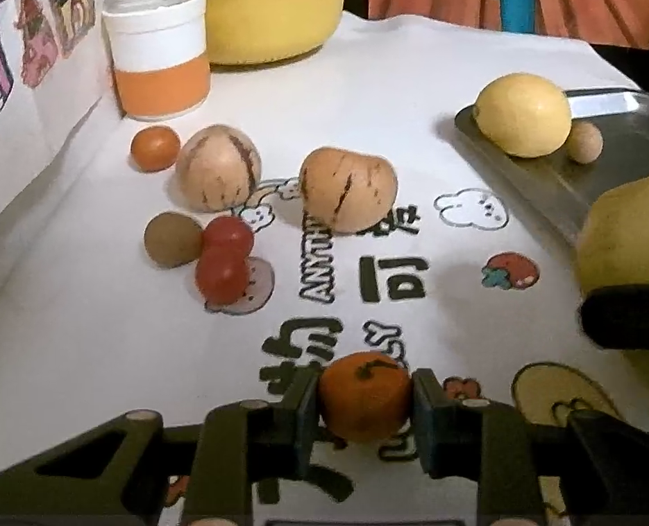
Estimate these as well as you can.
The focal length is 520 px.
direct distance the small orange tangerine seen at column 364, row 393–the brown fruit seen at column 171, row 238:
136 mm
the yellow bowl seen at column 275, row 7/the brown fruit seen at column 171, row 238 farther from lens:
the yellow bowl
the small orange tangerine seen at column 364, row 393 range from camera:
138 mm
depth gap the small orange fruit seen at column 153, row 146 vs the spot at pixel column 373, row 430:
175 mm
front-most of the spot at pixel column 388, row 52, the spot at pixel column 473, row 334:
the spot at pixel column 473, row 334
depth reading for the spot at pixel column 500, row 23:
810 mm
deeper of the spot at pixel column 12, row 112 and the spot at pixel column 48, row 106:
the spot at pixel column 48, row 106
